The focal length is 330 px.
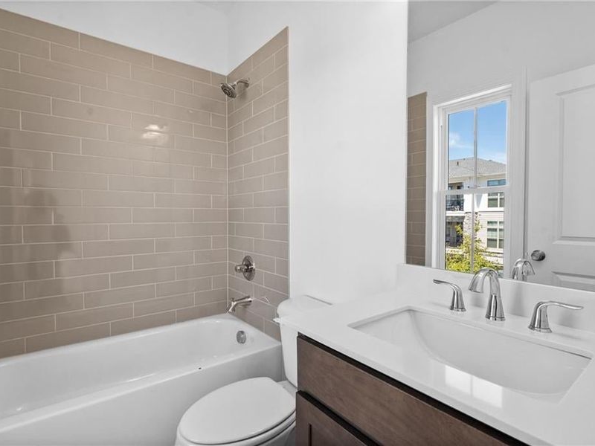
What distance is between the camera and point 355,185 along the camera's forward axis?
1495 mm

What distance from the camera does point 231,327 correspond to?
225 cm

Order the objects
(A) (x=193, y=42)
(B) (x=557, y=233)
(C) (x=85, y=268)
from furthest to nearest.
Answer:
(A) (x=193, y=42) > (C) (x=85, y=268) > (B) (x=557, y=233)

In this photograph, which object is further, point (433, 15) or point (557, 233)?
point (433, 15)

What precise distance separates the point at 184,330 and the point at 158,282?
0.36 meters

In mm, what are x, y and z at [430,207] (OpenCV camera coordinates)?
(492, -56, 1232)

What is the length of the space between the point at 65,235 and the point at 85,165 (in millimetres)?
416

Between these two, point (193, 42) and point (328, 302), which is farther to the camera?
point (193, 42)

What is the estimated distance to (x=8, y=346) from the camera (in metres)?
1.76

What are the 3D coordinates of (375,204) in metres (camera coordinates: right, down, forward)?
(0.33, -0.08, 1.41)

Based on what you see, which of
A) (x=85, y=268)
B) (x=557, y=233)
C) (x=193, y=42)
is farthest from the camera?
(x=193, y=42)

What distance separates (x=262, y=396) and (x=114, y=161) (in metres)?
1.60

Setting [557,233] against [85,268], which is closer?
[557,233]

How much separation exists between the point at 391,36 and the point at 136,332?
2107 millimetres

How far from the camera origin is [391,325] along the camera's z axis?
1.02 meters

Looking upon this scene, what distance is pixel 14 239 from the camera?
1.76 metres

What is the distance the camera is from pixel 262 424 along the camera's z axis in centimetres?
120

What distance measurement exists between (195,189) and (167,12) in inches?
46.3

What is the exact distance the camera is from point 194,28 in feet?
7.58

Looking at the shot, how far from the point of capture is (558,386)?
28.5 inches

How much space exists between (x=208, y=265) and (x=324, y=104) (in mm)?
1401

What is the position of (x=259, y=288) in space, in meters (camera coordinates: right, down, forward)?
(-0.25, 0.42, 2.14)

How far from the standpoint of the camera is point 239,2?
2.29 meters
